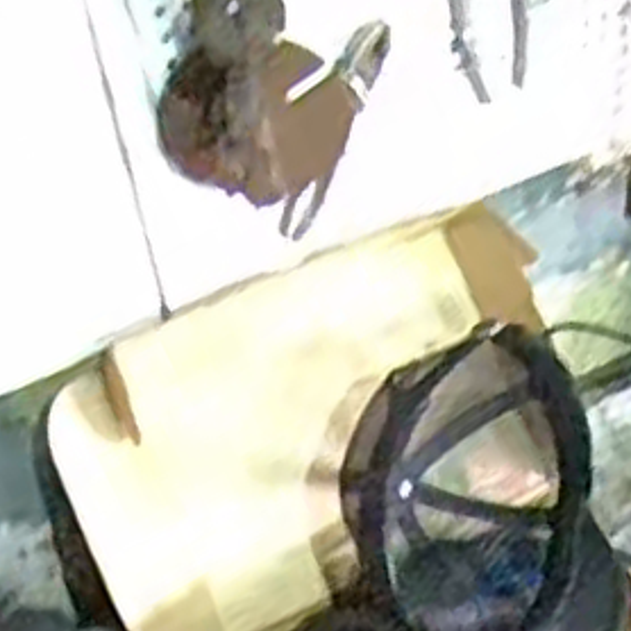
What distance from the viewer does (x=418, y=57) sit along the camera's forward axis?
87.7 cm

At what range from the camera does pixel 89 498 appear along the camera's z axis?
0.894 metres

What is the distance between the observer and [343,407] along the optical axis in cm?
97.7

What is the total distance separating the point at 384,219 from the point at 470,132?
0.080m

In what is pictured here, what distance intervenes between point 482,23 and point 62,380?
1.160 feet

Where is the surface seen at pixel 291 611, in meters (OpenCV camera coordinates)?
(-0.016, 0.197, 0.952)

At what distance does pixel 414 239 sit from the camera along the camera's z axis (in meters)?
0.999

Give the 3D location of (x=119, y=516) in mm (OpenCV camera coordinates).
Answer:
(-121, 125, 898)

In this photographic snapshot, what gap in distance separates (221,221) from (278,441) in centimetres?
16.0

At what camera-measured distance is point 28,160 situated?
825 mm

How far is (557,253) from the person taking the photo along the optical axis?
1110 mm

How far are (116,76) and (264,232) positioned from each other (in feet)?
0.511

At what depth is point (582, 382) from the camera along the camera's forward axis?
115.0 centimetres

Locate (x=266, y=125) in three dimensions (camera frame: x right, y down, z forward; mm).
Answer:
(-26, -106, 809)

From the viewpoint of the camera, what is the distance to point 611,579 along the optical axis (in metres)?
0.924

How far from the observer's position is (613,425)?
113.8cm

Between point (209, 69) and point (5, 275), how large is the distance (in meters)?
0.194
